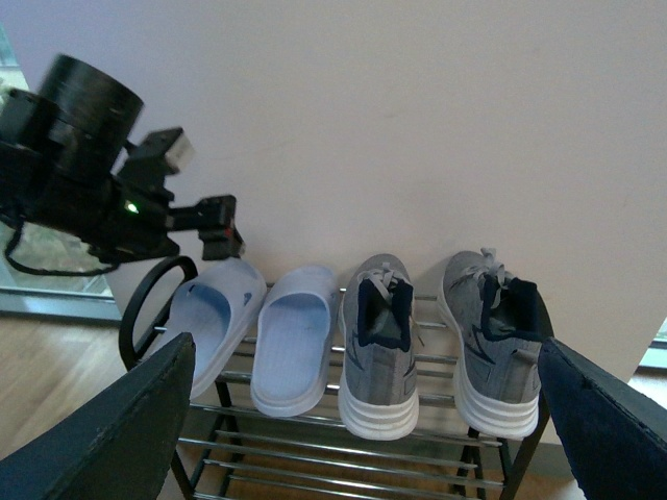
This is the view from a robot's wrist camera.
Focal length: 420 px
The depth at the spot at (590,148) is 20 inches.
In terms of distance to the camera, between the spot at (292,70) and the spot at (502,380) the larger belongs to the spot at (292,70).
Along the camera's viewing axis, the spot at (491,344) is 15 inches out.
The actual distance between the spot at (226,332) and the spot at (491,344) is close to 12 inches.
The distance from the camera to the spot at (226,332) is 19 inches.
From the lens, the spot at (648,184) is about 20 inches away.
The spot at (328,364) is at a depth of 20 inches.
